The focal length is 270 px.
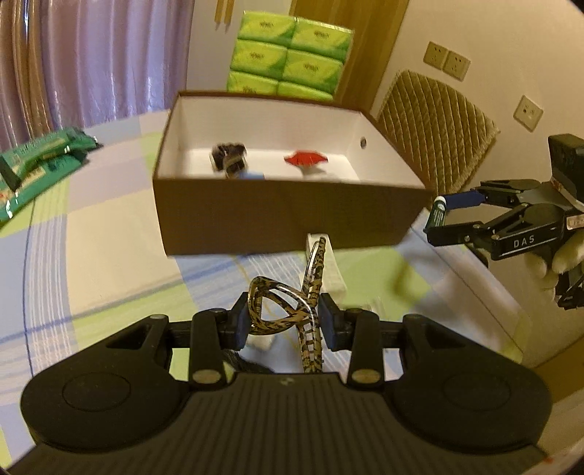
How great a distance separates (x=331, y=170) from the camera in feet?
1.631

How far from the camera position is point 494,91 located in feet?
1.903

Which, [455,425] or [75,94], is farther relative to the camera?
[75,94]

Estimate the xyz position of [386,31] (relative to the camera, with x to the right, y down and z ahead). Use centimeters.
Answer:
(35.2, -71.6, 72.5)

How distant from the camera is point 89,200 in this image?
325 millimetres

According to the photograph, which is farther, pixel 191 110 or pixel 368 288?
pixel 191 110

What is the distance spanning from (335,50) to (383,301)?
515 millimetres

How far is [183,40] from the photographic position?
101.9cm

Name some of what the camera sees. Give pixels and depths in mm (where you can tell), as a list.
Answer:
- open cardboard box (285, 216): 289 mm
- white cap (440, 199)

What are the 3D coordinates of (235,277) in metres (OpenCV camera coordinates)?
(-0.060, 0.051, 0.307)

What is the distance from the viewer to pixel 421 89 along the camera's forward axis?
75.4cm

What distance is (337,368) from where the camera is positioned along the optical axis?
0.826 ft

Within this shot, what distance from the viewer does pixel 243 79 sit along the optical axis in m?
0.565

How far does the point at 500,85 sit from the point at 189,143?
0.894 m

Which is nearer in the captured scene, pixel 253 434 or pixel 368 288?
pixel 253 434

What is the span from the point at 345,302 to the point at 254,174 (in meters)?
0.250

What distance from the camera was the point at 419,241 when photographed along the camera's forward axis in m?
0.418

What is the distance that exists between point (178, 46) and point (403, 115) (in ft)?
3.573
